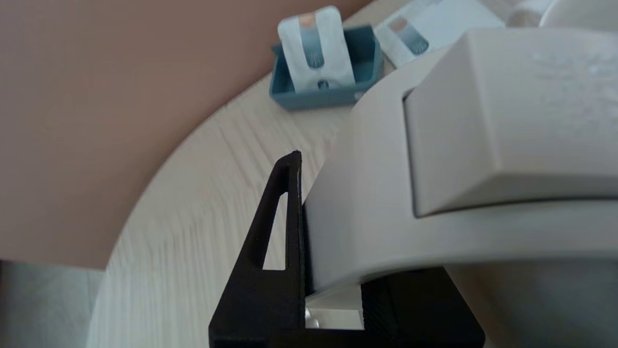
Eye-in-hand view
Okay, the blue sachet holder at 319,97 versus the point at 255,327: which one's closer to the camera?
The point at 255,327
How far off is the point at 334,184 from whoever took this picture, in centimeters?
8.4 centimeters
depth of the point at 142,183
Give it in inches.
22.2 inches
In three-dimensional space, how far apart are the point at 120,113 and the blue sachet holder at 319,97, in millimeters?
256 millimeters
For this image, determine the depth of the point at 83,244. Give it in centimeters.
63.0 centimeters
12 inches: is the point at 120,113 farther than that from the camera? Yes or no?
Yes
